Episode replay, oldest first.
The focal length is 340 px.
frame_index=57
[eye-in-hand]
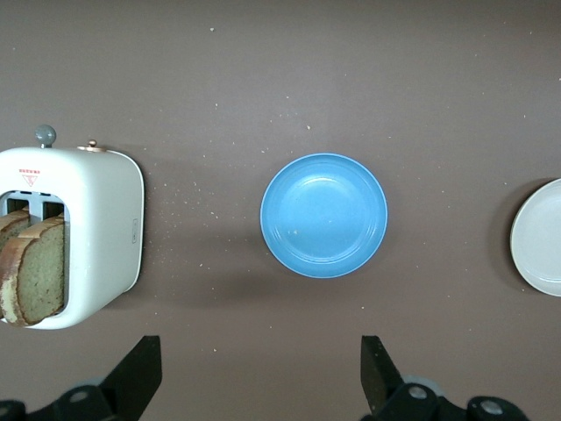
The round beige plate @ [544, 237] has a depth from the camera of 55.4 centimetres.
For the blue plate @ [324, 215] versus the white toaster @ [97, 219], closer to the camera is the white toaster.
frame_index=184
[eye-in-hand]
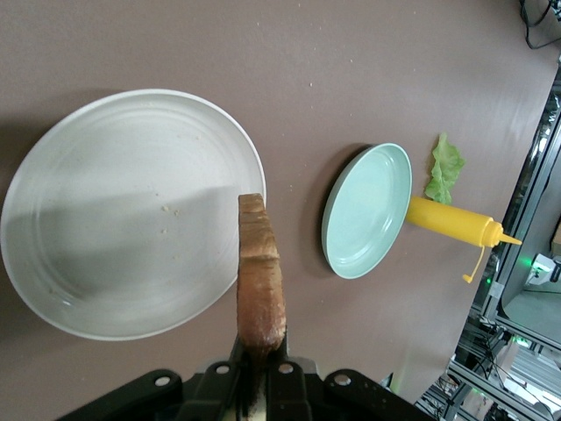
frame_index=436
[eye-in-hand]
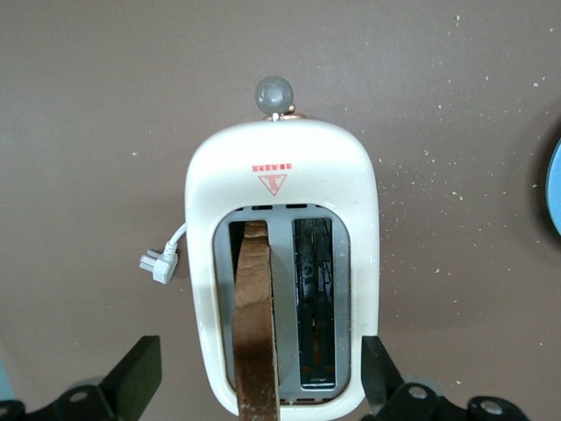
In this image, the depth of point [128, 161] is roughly 37.5 centimetres.
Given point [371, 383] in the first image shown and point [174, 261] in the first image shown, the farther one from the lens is point [174, 261] in the first image shown.
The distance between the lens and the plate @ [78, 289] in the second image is 25.1 centimetres.
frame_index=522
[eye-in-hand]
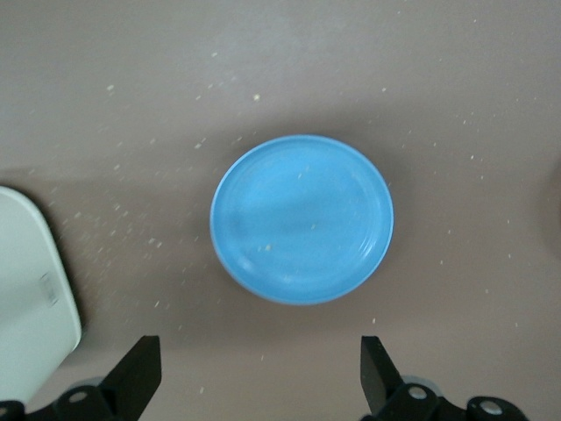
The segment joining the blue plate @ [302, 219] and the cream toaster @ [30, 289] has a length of 29.6 centimetres.
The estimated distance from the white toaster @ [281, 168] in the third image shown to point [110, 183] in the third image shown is 26.3 centimetres.
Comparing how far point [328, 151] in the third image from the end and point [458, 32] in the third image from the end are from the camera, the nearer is point [328, 151] in the third image from the end.
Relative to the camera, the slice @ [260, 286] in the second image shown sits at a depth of 12.9 centimetres.
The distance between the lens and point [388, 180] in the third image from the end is 52.6 centimetres.
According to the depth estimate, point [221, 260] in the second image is 33.7 centimetres from the camera.
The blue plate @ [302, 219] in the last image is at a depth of 38.8 centimetres.
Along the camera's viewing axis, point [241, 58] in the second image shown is 29.6 centimetres out.
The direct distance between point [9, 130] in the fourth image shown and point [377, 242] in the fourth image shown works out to 41.8 centimetres.
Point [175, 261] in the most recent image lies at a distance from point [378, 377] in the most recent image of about 34.0 centimetres.
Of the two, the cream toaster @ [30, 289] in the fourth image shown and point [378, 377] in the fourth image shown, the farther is the cream toaster @ [30, 289] in the fourth image shown.
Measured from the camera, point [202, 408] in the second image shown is 9.0 centimetres away.
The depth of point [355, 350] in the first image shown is 58.9 centimetres.
